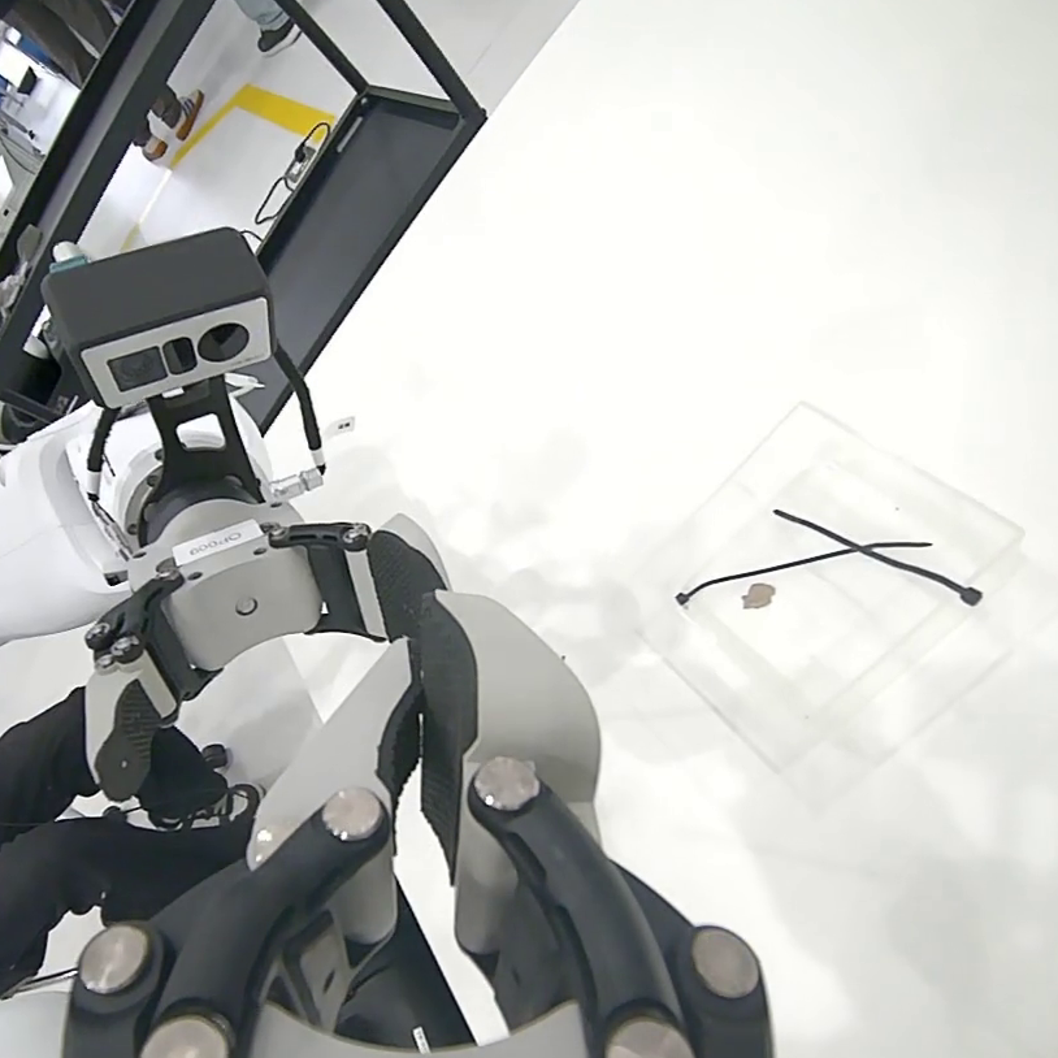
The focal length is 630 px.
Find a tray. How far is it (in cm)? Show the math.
Position in the image: (803, 690)
Edges: (723, 717), (943, 481)
Span in pixels = √((943 − 723)² + (717 − 481)²) = 323 px
True span ≈ 12.8 cm
Depth = focal length × true span / span in pixels = 630 × 12.8 / 323 = 25.0 cm
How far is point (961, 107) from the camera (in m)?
0.270
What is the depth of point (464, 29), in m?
1.419
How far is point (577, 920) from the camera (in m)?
0.066
